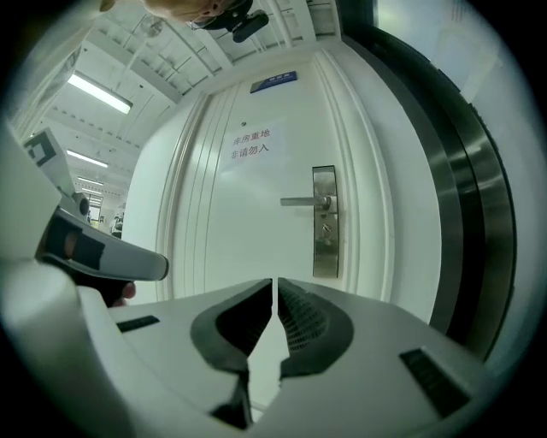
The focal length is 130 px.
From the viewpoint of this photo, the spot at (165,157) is 75.7 cm away.
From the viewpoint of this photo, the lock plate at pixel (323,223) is 35.5 cm away.
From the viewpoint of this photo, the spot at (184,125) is 72.7 cm away.
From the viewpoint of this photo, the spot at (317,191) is 37.8 cm away.
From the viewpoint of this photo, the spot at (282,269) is 38.1 cm away.
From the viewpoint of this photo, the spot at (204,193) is 56.7 cm away.
